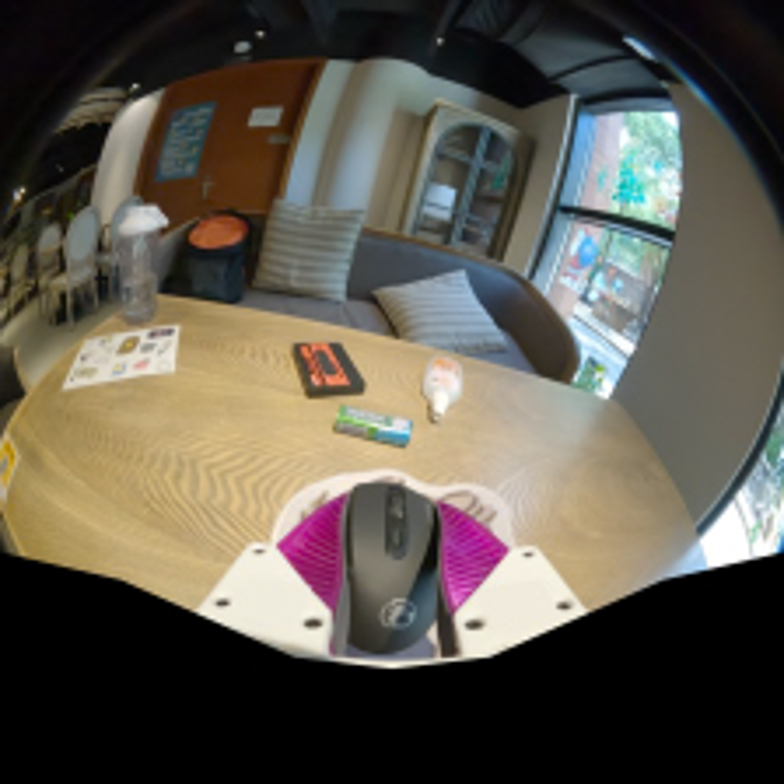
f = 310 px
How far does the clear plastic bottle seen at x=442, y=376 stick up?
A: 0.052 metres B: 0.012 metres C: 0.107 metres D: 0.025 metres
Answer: D: 0.025 metres
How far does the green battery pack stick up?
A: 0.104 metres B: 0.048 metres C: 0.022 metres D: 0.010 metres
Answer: C: 0.022 metres
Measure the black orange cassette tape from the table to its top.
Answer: 0.018 metres.
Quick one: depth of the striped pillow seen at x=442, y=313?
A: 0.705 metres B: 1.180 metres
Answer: B: 1.180 metres
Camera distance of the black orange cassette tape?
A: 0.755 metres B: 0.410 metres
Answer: B: 0.410 metres
